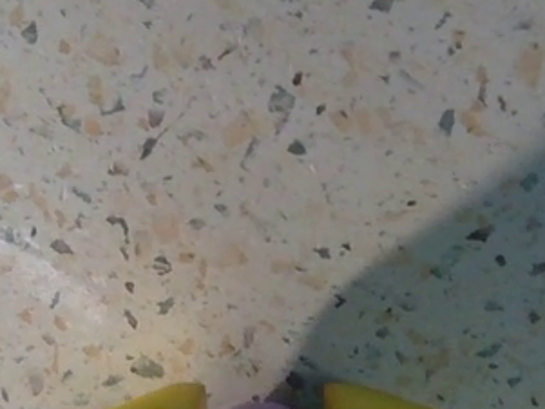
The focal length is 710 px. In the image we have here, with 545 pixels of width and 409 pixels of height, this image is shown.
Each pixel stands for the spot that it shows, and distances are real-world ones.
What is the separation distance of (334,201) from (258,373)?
0.088ft

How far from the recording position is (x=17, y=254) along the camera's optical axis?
97 millimetres

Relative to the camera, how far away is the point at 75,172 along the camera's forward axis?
0.09 metres

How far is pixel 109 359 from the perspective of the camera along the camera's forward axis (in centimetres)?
10.0

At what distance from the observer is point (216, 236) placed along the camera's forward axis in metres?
0.10

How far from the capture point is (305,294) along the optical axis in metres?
0.10

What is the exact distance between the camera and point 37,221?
9.5 cm

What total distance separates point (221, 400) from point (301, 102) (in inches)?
1.71

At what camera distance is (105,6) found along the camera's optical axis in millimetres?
87

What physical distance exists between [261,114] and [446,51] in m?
0.02

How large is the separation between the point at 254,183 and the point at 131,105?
1.9cm

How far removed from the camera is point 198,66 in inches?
3.49

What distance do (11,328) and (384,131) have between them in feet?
0.19

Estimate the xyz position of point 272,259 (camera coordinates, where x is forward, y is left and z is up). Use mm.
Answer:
(95, 0, -7)

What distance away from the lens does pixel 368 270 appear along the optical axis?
0.10m

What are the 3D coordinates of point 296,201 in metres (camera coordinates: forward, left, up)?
(0.093, -0.003, 0.000)

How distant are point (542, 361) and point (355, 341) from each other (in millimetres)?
25

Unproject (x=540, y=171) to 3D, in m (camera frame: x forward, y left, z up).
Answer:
(0.090, -0.034, 0.004)
